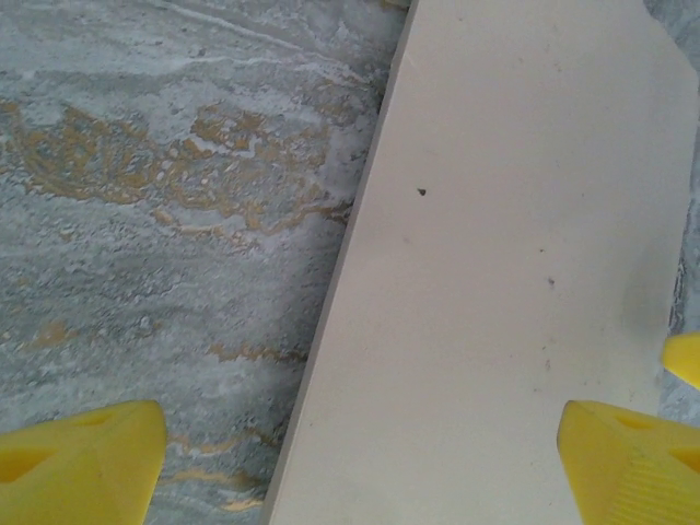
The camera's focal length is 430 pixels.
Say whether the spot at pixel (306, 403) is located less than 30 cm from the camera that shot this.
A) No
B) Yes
B) Yes

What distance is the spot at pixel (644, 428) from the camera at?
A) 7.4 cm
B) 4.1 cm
A) 7.4 cm

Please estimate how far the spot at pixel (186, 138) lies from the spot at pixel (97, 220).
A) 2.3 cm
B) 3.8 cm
B) 3.8 cm

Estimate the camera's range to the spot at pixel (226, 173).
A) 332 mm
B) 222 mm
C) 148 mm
C) 148 mm

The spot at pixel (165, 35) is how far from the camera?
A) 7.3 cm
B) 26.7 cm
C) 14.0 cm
C) 14.0 cm

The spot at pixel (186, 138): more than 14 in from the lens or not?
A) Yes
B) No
B) No

